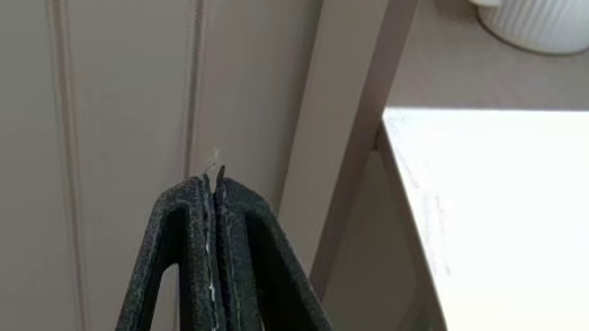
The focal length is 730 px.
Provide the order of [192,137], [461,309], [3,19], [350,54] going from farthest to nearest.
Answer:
[192,137] → [3,19] → [350,54] → [461,309]

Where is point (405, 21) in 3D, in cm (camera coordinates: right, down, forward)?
(6.2, -8.4, 46.5)

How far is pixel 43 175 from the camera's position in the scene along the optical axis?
29.09 inches

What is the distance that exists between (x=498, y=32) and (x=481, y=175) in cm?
15.4

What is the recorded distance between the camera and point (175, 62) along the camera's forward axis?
2.229 ft

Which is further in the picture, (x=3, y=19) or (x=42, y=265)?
(x=42, y=265)

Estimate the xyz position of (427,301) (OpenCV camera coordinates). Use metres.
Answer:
(0.070, 0.075, 0.422)

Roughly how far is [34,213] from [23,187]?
4.1cm

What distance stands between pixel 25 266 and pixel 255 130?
0.32m

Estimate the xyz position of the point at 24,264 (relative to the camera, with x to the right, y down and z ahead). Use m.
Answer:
(-0.317, 0.114, 0.823)

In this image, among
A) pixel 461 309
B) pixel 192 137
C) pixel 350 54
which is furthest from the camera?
pixel 192 137

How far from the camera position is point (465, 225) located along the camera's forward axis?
1.486 ft

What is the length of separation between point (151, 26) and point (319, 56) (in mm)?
148

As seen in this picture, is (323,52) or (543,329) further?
(323,52)

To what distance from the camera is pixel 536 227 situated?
0.46 metres

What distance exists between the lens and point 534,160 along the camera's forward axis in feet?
1.65

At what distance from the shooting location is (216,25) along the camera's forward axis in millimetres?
661

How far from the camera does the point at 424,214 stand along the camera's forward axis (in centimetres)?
45.4

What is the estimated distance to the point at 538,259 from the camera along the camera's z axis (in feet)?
1.45

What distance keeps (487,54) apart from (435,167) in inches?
5.50

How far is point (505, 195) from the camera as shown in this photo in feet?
1.56

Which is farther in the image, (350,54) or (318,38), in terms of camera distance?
(318,38)

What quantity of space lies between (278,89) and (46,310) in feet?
1.39
